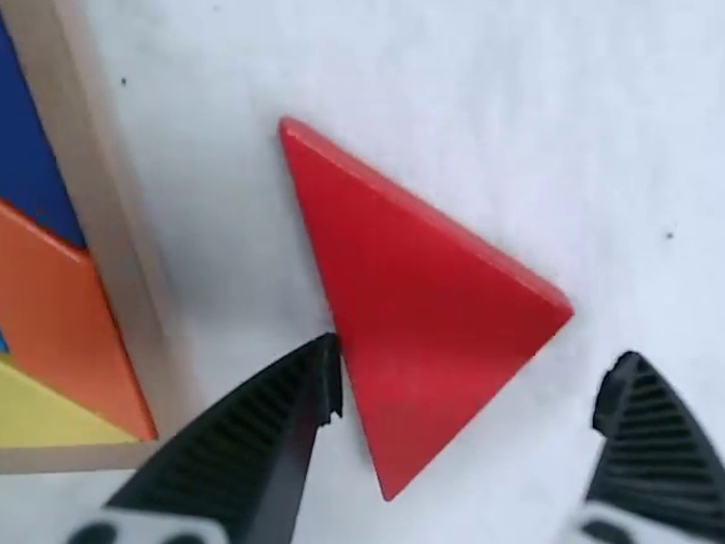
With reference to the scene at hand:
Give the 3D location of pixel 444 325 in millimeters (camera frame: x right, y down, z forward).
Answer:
(17, 11, 118)

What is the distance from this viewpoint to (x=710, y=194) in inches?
4.37

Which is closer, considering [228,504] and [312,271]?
[228,504]

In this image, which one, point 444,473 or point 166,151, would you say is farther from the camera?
point 444,473

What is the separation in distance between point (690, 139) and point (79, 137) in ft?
0.372

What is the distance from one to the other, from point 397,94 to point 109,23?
0.053m

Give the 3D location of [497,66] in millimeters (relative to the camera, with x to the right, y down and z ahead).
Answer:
(24, -37, 102)

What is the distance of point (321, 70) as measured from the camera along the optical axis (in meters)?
0.104

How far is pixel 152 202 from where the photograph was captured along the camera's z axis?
0.117m

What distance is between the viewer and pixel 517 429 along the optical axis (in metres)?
0.141

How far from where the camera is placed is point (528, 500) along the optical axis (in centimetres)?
15.2

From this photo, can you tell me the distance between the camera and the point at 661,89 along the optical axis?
10.3cm

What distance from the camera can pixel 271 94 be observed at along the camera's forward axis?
0.106 metres

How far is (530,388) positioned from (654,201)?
0.051m

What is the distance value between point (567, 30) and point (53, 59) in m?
0.089

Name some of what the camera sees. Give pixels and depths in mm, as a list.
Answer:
- red triangle (418,313): 118 mm

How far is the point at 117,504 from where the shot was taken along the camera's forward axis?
0.263 ft

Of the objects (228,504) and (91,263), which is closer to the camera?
(228,504)
